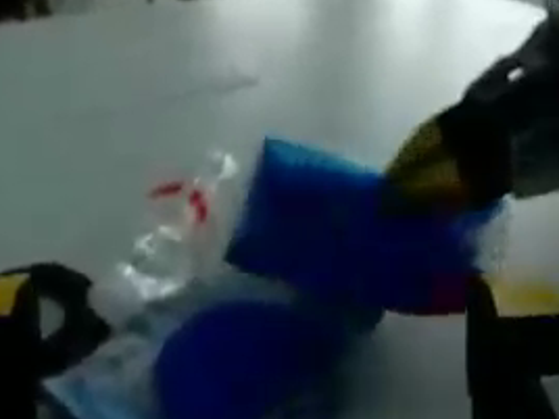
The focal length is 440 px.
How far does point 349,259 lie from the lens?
8.28 inches

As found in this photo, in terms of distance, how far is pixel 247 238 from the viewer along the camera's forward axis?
8.15 inches

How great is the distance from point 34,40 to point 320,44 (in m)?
0.585

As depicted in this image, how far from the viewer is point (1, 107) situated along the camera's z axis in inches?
19.92

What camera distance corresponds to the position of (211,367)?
25.2 centimetres

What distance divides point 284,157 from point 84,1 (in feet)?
7.275

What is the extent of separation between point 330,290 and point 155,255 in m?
0.133

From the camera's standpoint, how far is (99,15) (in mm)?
920

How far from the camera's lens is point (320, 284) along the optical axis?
8.39 inches

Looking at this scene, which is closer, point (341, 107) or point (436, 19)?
point (341, 107)

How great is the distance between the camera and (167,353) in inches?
10.02

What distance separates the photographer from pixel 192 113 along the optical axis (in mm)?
536

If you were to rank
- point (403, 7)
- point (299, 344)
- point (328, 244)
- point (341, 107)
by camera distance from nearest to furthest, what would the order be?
point (328, 244)
point (299, 344)
point (341, 107)
point (403, 7)

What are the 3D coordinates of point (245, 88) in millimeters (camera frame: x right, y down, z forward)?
(-48, -171, 610)

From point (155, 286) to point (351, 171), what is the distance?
0.510ft

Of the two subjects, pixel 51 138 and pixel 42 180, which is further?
pixel 51 138

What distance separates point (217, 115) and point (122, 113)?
122 mm

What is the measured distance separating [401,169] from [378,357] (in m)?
0.132

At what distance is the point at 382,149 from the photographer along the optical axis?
1.624ft

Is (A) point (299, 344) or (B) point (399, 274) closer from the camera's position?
(B) point (399, 274)

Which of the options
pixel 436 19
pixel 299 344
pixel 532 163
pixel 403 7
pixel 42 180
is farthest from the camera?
pixel 403 7

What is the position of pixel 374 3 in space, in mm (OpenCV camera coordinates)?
(303, -619, 1233)

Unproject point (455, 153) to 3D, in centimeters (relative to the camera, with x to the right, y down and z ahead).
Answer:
(8.3, -2.3, 19.6)
